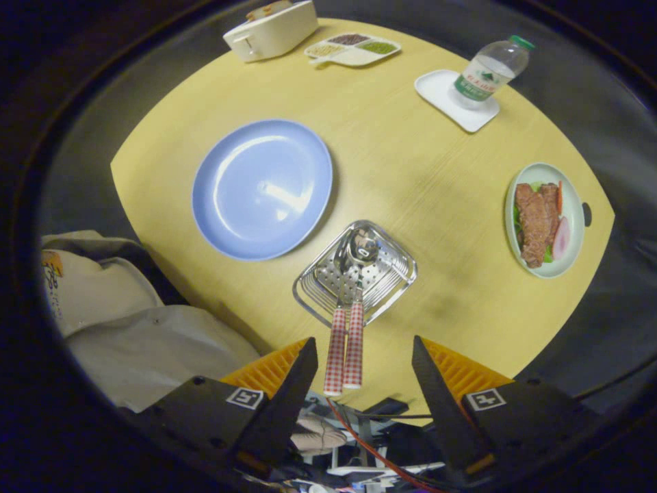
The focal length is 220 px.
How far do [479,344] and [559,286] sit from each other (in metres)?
0.197

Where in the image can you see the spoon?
[357, 302]

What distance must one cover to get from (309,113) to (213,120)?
0.652 ft

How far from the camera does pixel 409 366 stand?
289 millimetres

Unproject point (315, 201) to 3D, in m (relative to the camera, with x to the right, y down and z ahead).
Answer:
(-0.018, -0.065, 0.281)

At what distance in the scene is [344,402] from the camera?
1.048 feet

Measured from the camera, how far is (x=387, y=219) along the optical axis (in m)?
0.281

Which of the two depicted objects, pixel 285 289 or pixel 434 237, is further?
pixel 285 289

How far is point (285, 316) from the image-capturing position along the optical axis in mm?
319

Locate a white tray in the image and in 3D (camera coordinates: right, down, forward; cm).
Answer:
[441, 95], at (16.0, -28.5, 24.5)

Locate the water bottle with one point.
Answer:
(491, 71)

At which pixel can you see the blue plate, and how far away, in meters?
(263, 190), 0.300 meters

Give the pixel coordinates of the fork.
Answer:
[337, 322]

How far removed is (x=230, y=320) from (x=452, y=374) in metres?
0.354

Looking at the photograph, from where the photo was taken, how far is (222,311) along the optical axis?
34.2 centimetres

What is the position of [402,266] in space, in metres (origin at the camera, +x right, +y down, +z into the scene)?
(0.094, 0.029, 0.277)

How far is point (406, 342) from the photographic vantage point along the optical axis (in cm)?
28.8

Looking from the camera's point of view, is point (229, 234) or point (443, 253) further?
point (229, 234)

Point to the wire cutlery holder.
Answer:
(397, 274)

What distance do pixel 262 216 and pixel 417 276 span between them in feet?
0.761

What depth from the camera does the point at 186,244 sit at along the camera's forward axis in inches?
13.43

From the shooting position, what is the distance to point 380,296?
0.927ft
